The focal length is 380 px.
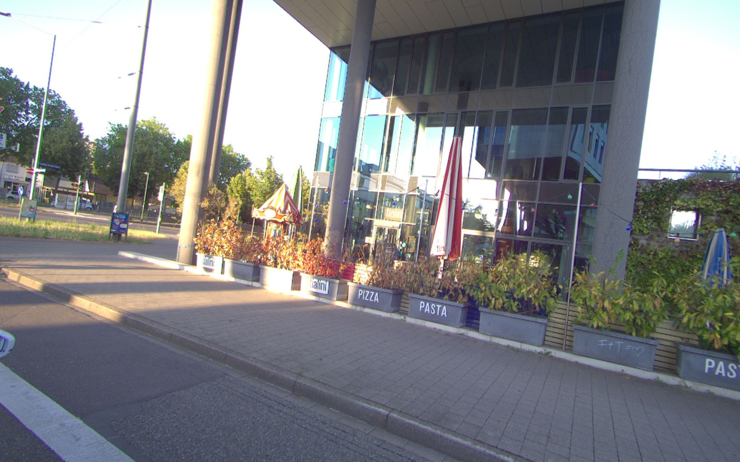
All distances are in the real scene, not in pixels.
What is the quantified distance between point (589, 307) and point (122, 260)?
453 inches

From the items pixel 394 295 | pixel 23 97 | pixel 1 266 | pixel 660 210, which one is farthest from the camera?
pixel 23 97

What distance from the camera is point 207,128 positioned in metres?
11.5

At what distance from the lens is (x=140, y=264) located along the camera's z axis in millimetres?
10533

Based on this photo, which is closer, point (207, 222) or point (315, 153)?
point (207, 222)

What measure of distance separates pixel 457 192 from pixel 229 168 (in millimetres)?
71522

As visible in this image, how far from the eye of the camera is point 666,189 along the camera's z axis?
1619 centimetres

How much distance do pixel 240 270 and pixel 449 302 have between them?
516 centimetres

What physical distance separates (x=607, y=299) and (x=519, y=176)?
970 centimetres

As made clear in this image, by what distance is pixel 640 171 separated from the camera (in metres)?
7.37

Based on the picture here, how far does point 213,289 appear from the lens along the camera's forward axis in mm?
8019

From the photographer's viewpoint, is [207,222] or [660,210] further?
[660,210]

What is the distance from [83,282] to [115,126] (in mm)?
72931

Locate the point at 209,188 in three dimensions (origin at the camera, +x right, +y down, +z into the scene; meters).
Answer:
(-5.24, -1.64, 12.32)

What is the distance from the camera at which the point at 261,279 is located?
8.72 m

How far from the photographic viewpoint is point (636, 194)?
24.0 ft

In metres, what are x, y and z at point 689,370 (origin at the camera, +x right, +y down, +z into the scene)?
(4.13, 1.62, 4.94)

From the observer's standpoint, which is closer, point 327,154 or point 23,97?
point 327,154

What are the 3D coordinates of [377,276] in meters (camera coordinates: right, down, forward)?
(0.12, 0.65, 7.24)

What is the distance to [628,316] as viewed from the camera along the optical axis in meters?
5.27

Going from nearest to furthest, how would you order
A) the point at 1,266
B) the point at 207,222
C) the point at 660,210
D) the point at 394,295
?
the point at 394,295
the point at 1,266
the point at 207,222
the point at 660,210

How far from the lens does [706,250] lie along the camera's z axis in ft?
50.5

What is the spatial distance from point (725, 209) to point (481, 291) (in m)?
15.4
